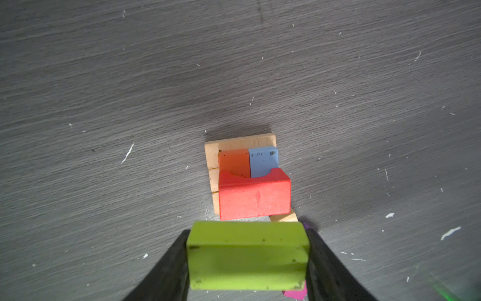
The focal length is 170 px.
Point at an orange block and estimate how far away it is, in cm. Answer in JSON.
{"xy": [233, 159], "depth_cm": 16.1}
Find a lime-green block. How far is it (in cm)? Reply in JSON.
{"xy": [241, 255], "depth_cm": 8.1}
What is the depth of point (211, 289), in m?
0.087
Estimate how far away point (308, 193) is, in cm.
21.1
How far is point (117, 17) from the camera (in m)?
0.156
